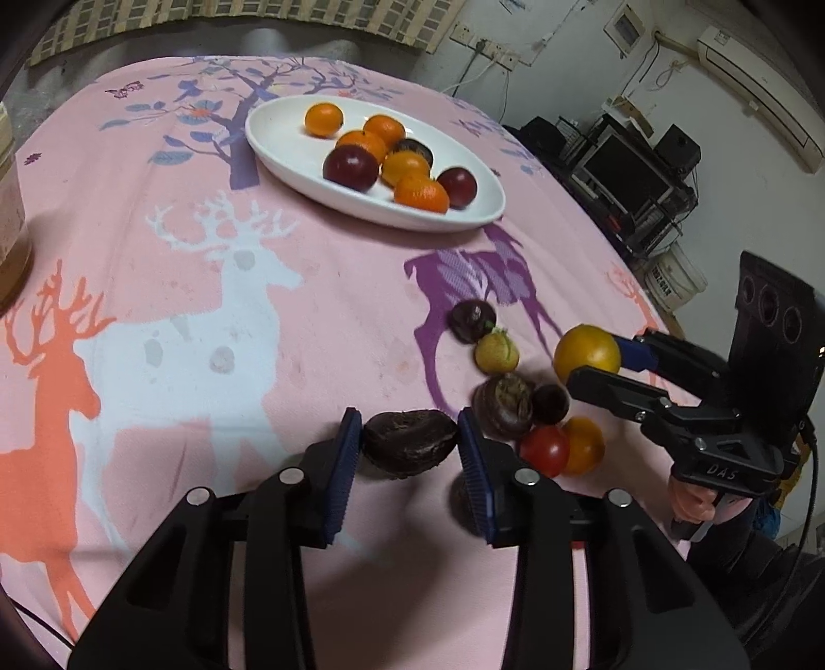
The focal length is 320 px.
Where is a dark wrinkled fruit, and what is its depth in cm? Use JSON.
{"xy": [409, 448], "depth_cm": 10.6}
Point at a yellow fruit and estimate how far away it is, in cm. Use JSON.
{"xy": [587, 353], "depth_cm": 13.6}
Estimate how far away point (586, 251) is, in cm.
38.4
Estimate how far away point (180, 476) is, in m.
0.09
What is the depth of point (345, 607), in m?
0.09
